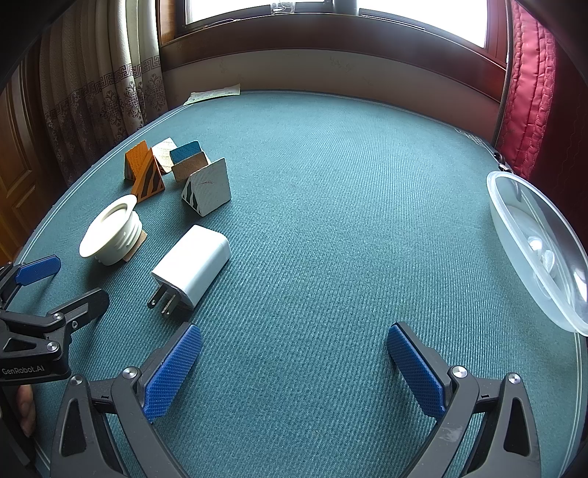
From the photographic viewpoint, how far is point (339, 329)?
0.378ft

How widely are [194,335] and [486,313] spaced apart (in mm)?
185

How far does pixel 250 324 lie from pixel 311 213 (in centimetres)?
9.4

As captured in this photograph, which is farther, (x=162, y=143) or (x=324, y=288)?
(x=162, y=143)

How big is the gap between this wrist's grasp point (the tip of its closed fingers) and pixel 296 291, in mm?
19

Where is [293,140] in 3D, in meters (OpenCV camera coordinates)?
(-0.002, -0.144, 0.250)

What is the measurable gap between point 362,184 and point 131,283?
208mm

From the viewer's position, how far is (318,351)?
109 millimetres

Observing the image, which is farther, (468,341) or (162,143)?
(162,143)

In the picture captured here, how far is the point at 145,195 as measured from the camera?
18.6 centimetres

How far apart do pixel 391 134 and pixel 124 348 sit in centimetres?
38.8

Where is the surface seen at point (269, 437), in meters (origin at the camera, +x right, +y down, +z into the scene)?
(-0.012, 0.083, 0.082)

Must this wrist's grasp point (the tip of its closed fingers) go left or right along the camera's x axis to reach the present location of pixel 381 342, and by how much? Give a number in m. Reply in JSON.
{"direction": "right", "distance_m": 0.045}

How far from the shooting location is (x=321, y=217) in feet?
0.55

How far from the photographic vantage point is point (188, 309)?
12.0 centimetres

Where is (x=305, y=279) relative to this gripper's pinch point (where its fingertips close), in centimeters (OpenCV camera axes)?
(0.5, -2.5, 0.5)

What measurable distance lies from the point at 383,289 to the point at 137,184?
234 millimetres

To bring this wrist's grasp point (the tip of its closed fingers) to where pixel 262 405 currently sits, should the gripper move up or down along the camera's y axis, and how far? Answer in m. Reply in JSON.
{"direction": "down", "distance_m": 0.033}

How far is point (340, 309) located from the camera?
122 millimetres

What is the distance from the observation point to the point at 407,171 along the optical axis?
21.4 centimetres

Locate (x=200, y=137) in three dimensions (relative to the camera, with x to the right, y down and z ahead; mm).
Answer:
(-137, -177, 274)

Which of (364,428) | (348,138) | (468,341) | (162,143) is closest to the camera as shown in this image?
(364,428)

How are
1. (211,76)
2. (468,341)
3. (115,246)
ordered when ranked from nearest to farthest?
(468,341) → (115,246) → (211,76)

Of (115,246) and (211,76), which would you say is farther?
(211,76)

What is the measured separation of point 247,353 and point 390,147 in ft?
0.93

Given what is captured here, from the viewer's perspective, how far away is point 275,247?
0.15m

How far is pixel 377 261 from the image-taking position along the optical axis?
142 mm
